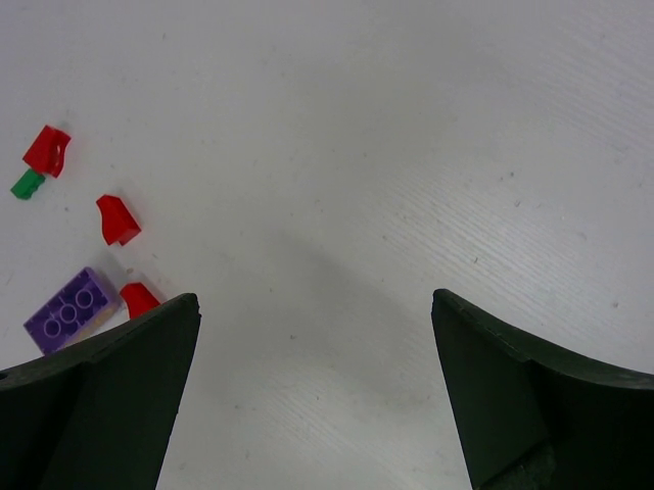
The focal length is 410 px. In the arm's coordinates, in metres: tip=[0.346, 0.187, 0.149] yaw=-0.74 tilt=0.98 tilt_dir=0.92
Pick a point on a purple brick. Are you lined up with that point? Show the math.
Purple brick: at (85, 303)
Where the gripper would land if lowered vertically: (346, 294)
Error right in the picture ≈ -0.179 m
Error up in the picture ≈ -0.005 m
Picture right, in the arm's axes = (cos(yaw), sin(yaw)) = (cos(-0.74), sin(-0.74)) = (0.738, -0.674)
Picture up, in the arm's axes = (-sin(yaw), cos(yaw)) = (0.674, 0.738)
Move = error right × picture right + error up × picture up = -0.179 × (0.738, -0.674) + (-0.005) × (0.674, 0.738) = (-0.135, 0.117) m
New position = tip + move = (0.346, 0.187) + (-0.135, 0.117) = (0.211, 0.304) m
Distance to move = √((-0.135)² + 0.117²) = 0.179 m
Lined up (within 0.02 m)? 0.179 ≥ 0.02, so no
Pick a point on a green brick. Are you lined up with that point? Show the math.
Green brick: at (31, 181)
Where the gripper would land if lowered vertically: (346, 294)
Error right in the picture ≈ -0.233 m
Error up in the picture ≈ 0.086 m
Picture right, in the arm's axes = (cos(yaw), sin(yaw)) = (cos(-0.74), sin(-0.74)) = (0.738, -0.674)
Picture up, in the arm's axes = (-sin(yaw), cos(yaw)) = (0.674, 0.738)
Move = error right × picture right + error up × picture up = -0.233 × (0.738, -0.674) + 0.086 × (0.674, 0.738) = (-0.114, 0.221) m
New position = tip + move = (0.346, 0.187) + (-0.114, 0.221) = (0.232, 0.408) m
Distance to move = √((-0.114)² + 0.221²) = 0.249 m
Lined up (within 0.02 m)? 0.249 ≥ 0.02, so no
